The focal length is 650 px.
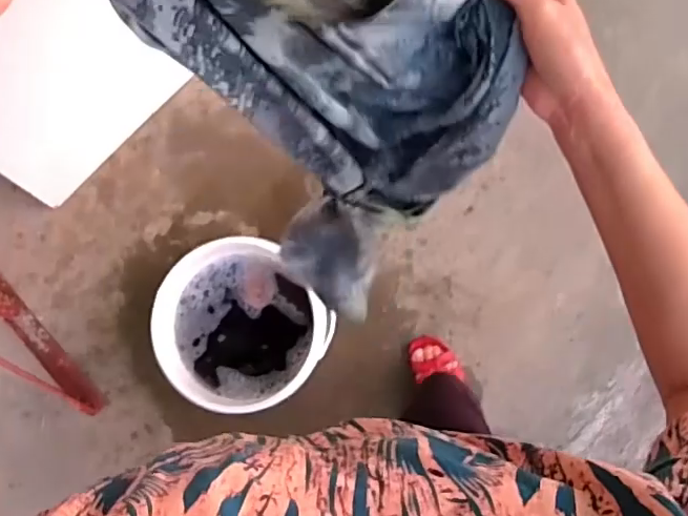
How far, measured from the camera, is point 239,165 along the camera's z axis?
1.409 m

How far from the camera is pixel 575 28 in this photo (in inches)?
14.72

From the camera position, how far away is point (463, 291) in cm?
135.3

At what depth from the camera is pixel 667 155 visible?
1.367 m

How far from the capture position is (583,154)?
1.305 feet

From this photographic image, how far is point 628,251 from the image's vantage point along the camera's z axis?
39.3 centimetres

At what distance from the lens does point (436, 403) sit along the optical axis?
891mm

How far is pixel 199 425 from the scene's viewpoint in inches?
53.18

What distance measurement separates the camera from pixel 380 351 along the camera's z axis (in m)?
1.352
